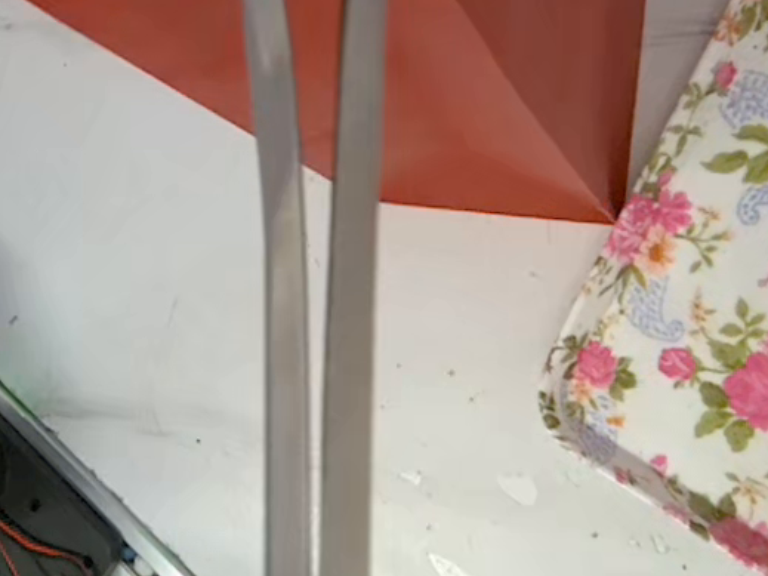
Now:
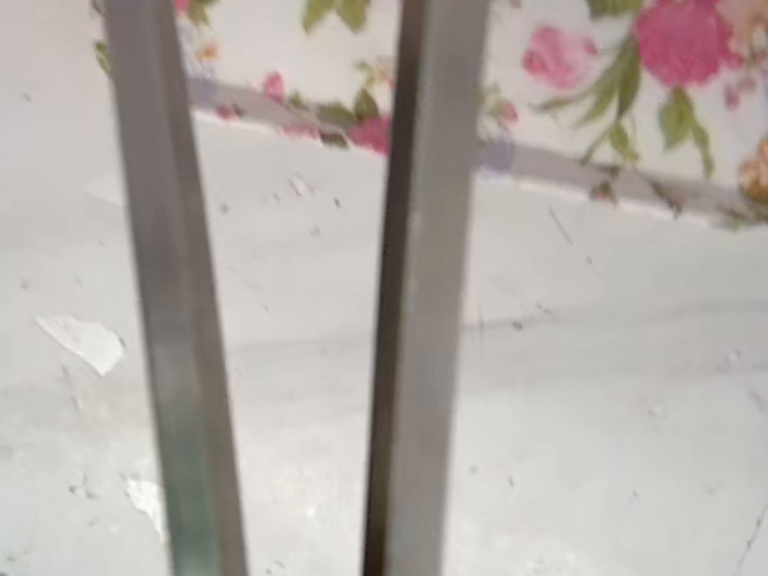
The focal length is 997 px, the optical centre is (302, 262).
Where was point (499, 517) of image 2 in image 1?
out of view
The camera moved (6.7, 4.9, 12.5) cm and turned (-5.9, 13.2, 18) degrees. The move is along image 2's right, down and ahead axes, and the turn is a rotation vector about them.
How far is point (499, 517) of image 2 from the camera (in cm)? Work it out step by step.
Match in image 1: out of view, so can't triangulate
Depth by eye: about 29.8 cm
